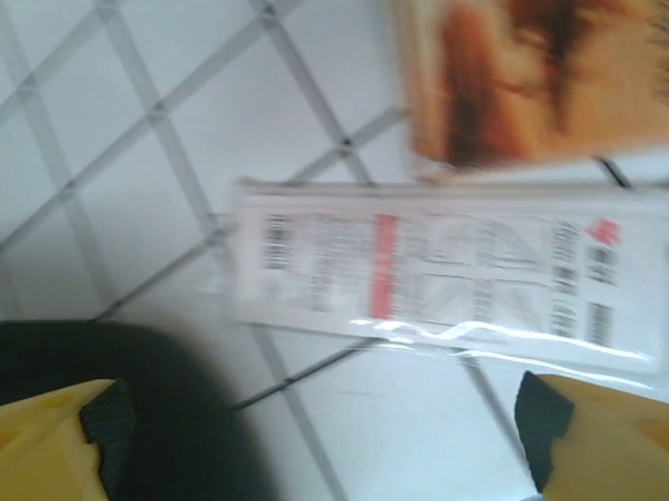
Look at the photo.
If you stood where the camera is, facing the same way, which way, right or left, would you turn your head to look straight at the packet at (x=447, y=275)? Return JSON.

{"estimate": "right"}

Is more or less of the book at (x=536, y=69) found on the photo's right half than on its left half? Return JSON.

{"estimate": "more"}

